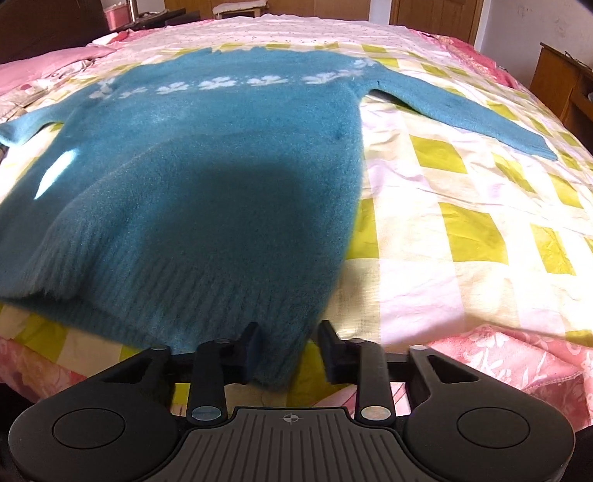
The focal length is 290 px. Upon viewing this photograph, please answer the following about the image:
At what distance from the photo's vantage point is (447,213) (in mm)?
208

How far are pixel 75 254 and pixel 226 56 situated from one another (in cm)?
42.6

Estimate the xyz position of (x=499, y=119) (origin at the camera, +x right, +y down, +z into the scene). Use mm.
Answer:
(314, -193, 337)

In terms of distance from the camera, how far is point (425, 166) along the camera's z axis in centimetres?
24.8

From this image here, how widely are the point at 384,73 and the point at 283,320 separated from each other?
1.148 ft

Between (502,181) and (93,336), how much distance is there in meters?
0.379

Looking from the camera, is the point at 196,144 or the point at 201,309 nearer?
the point at 201,309

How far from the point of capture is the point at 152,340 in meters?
0.144

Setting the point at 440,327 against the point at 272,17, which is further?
the point at 272,17

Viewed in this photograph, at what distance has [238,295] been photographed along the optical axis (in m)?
0.158

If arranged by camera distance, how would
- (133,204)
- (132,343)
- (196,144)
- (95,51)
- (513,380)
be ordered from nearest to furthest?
1. (513,380)
2. (132,343)
3. (133,204)
4. (196,144)
5. (95,51)

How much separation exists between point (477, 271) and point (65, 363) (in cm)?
28.5

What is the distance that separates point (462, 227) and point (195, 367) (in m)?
0.207

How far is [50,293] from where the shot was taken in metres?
0.146

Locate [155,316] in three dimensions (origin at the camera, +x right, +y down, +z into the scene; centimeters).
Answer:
(-8.2, 4.3, 15.0)

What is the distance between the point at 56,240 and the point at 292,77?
0.325 metres

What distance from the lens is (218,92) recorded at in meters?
0.318

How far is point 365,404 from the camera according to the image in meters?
0.059

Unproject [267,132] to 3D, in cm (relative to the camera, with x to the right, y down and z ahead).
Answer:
(-2.7, -10.1, 25.5)

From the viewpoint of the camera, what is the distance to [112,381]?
0.060 meters

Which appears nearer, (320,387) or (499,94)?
(320,387)

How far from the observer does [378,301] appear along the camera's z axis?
0.167 m

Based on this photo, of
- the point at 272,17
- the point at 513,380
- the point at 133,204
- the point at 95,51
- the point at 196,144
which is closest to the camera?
the point at 513,380
